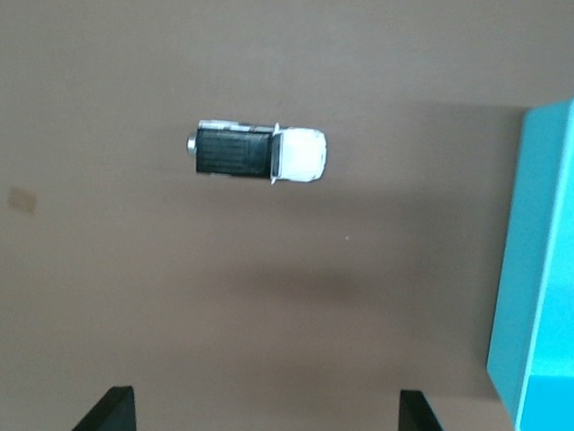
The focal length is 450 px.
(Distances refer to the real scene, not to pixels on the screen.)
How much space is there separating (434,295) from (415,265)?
0.140 ft

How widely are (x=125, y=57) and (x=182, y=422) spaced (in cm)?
41.5

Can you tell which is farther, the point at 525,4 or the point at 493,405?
the point at 493,405

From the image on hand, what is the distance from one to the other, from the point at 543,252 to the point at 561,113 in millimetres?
118

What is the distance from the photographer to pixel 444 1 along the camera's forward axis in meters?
0.429

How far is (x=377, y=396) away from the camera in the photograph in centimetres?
51.8

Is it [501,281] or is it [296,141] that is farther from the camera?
[501,281]

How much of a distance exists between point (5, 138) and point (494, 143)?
1.648ft

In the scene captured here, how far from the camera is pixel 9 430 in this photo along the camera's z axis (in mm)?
550

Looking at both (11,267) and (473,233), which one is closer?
(473,233)

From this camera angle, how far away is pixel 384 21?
0.435 metres

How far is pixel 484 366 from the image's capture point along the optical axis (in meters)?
0.504

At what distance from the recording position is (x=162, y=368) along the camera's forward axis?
1.714 ft

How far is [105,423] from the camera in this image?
0.126 metres

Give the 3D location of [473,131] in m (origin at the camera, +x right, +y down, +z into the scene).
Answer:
(0.188, -0.085, 0.452)

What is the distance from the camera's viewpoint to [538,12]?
427mm

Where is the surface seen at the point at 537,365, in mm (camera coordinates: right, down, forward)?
(289, 173, 500)

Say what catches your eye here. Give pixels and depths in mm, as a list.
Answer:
- jeep (260, 154): 411 mm
- bin (531, 340): 393 mm
